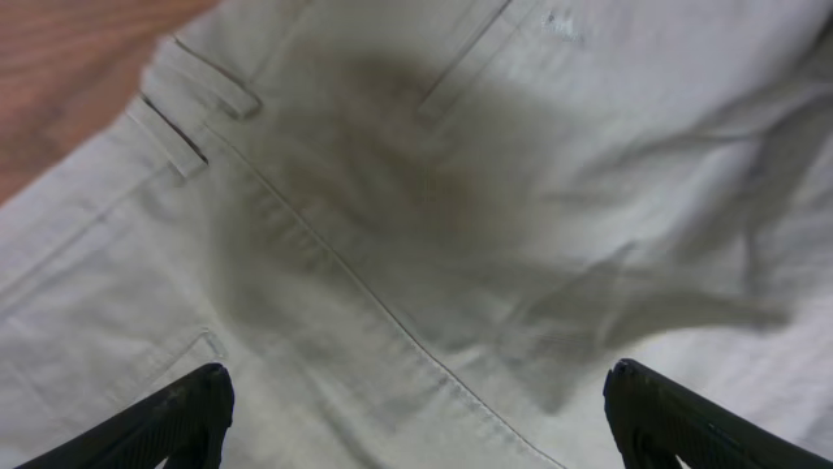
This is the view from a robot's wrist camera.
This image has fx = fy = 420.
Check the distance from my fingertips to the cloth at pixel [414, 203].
10.3 centimeters
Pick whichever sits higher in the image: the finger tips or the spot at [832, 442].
the finger tips
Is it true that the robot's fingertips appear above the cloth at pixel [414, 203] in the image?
no
